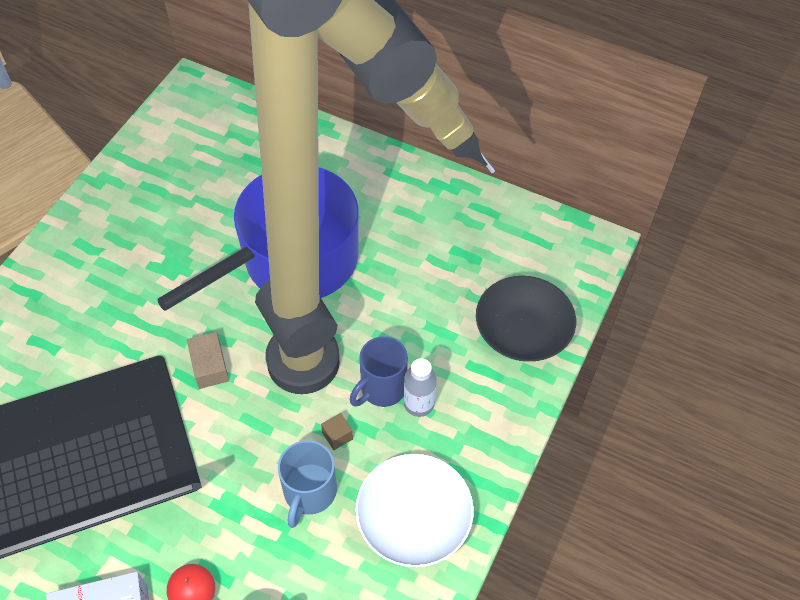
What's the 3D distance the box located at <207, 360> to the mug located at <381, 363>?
0.27 meters
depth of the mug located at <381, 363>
1.53 meters
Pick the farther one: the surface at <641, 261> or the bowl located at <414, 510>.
The surface at <641, 261>
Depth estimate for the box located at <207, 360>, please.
1.50 meters
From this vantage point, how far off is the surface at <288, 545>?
1.38 meters
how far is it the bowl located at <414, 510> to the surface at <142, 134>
0.88 meters
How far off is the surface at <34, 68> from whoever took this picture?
2.89 meters
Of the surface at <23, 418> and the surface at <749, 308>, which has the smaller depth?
The surface at <23, 418>
